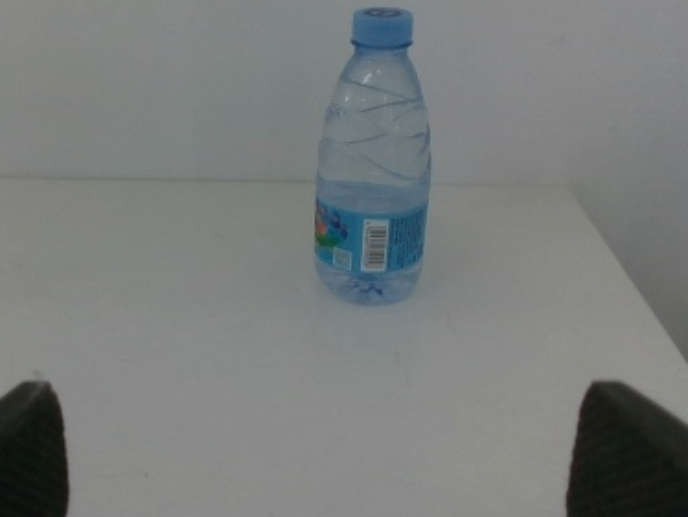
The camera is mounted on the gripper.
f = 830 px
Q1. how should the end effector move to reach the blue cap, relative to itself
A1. right: 4.8 centimetres, up: 2.3 centimetres and forward: 33.4 centimetres

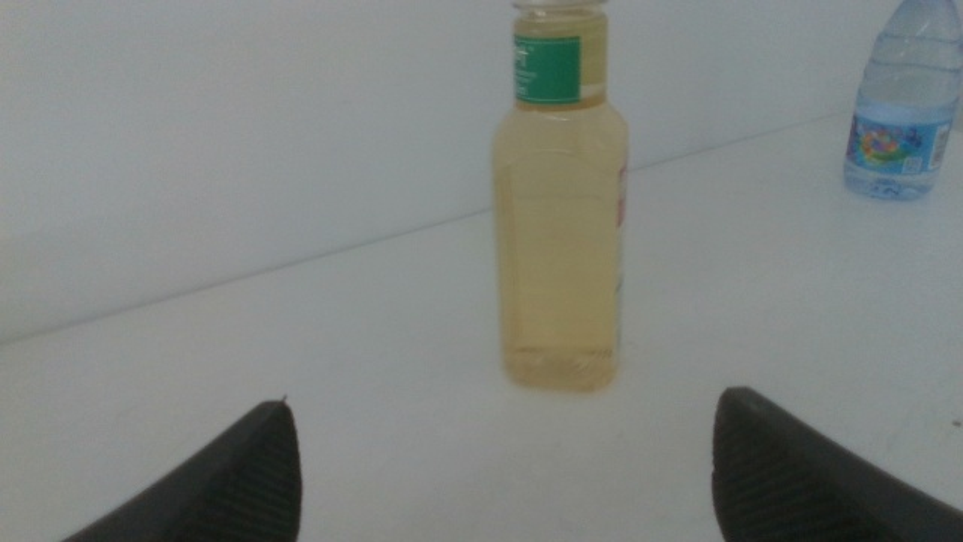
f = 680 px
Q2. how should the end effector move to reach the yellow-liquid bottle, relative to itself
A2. right: 3.0 centimetres, up: 0.9 centimetres and forward: 19.4 centimetres

